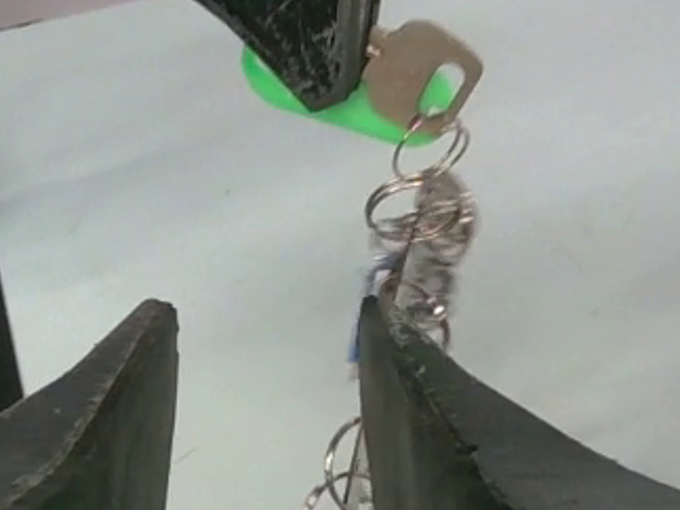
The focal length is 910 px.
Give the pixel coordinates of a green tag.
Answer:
(308, 112)

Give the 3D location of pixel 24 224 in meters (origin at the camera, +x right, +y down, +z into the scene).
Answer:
(-0.196, -0.019, 0.546)

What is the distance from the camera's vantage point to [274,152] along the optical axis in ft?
1.938

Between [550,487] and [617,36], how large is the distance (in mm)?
656

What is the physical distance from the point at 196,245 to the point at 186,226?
0.018 metres

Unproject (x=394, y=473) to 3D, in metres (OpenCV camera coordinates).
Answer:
(0.006, 0.026, 0.112)

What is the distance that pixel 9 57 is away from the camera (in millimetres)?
667

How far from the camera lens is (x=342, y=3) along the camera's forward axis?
0.567 ft

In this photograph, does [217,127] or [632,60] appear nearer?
[217,127]

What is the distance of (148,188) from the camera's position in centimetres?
56.7

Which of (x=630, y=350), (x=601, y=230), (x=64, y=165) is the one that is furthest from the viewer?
(x=64, y=165)

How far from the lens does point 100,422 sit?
0.298 ft

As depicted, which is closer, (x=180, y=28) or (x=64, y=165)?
(x=64, y=165)

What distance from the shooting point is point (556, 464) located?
0.084 meters

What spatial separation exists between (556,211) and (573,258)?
0.123 feet

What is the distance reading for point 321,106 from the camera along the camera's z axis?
0.194 metres

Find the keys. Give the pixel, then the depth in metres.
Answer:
[417,79], 0.188 metres

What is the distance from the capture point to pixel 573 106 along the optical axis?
0.624 meters

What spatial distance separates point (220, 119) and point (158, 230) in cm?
11.0
